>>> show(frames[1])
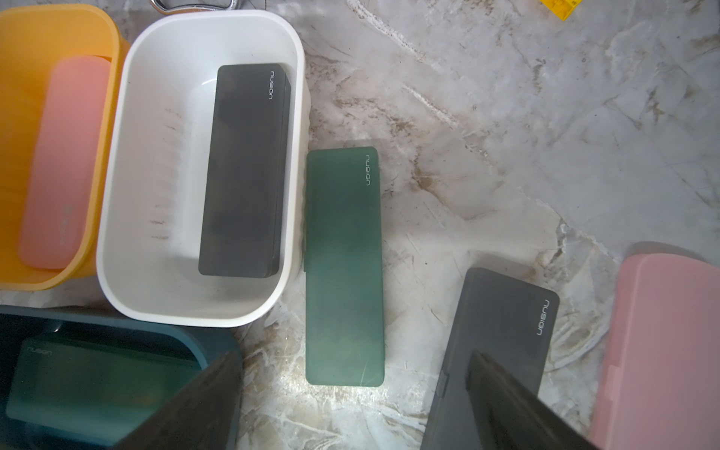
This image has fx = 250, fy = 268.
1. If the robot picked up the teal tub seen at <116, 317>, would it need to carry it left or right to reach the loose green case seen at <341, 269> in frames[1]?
right
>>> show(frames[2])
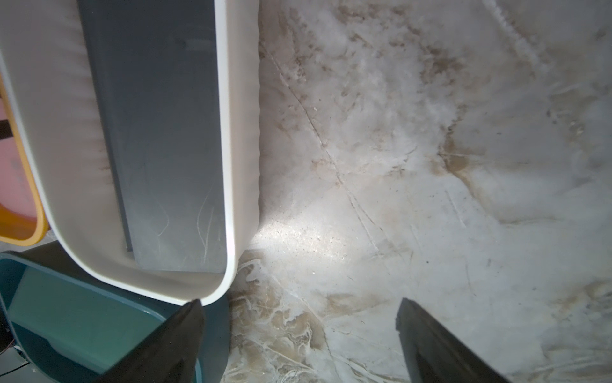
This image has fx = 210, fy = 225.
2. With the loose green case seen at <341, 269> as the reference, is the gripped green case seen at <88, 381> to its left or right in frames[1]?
left
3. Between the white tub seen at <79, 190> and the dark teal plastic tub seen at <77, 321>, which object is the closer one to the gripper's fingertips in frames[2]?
the white tub
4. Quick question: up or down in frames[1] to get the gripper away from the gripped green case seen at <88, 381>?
up
